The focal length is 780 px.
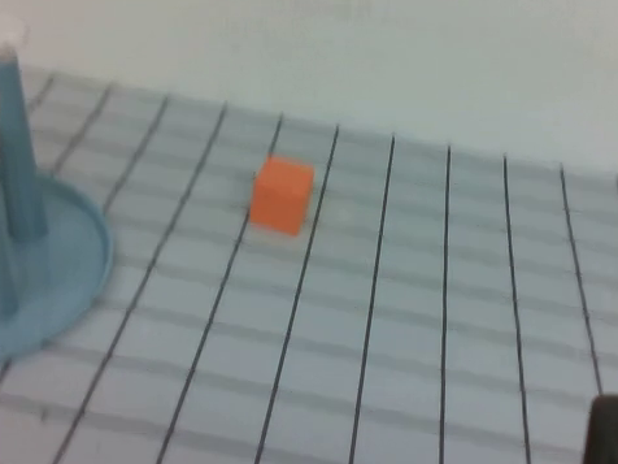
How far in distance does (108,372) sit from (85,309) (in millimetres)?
48

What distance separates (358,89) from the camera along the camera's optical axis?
2.135 feet

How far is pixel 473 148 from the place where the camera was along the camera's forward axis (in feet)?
2.21

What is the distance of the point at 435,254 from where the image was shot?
1.829 feet

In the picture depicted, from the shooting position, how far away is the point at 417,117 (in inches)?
26.02

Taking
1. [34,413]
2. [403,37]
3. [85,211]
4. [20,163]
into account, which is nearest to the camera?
[34,413]

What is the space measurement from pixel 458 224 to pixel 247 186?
16.2cm

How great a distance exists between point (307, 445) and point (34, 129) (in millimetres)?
340

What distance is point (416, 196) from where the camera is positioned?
608 mm

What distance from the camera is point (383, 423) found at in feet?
1.43

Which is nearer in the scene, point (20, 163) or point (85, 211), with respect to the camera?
point (20, 163)

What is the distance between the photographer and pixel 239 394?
43.7 cm

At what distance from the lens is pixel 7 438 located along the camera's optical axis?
397 millimetres

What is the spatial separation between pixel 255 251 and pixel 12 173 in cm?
15.9

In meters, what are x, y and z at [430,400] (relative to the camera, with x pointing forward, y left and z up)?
(0.453, -0.070, -0.098)

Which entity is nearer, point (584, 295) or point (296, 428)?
point (296, 428)

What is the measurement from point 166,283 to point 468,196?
0.835ft

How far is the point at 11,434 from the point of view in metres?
0.40

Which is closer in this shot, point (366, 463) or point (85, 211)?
point (366, 463)

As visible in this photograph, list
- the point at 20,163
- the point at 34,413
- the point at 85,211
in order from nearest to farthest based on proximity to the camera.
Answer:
the point at 34,413 < the point at 20,163 < the point at 85,211

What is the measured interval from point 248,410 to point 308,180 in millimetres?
180

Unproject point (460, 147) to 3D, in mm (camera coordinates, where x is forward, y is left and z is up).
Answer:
(673, -130, 73)

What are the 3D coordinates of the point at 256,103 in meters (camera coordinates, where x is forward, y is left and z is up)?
(0.668, 0.045, 0.110)
